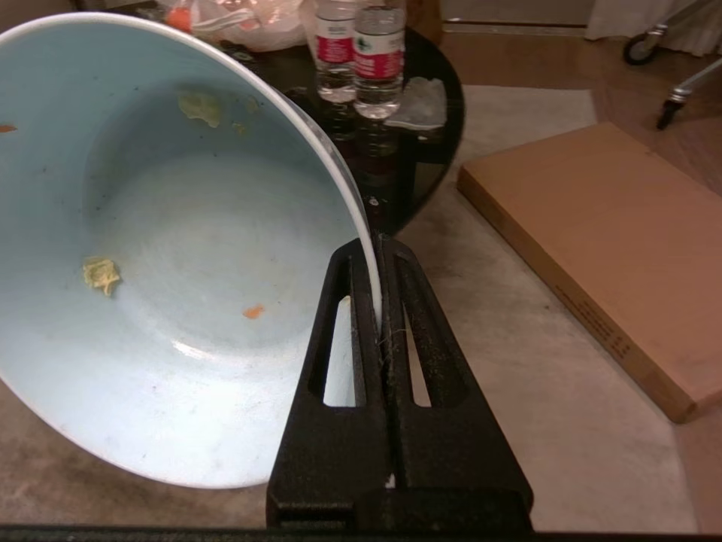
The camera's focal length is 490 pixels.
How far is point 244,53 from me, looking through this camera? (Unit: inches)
32.1 inches
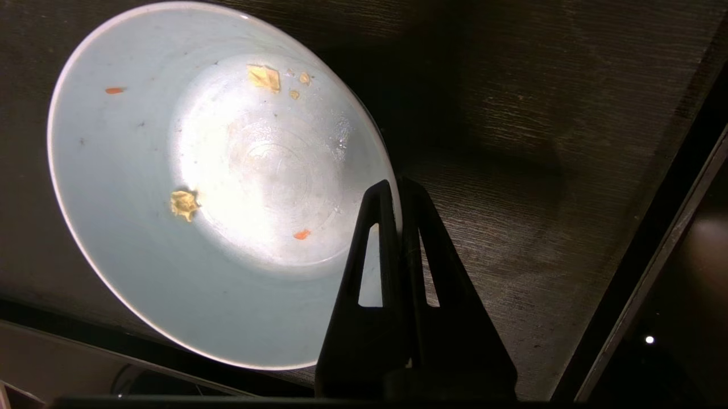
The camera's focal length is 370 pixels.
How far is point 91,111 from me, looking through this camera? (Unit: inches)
5.0 inches
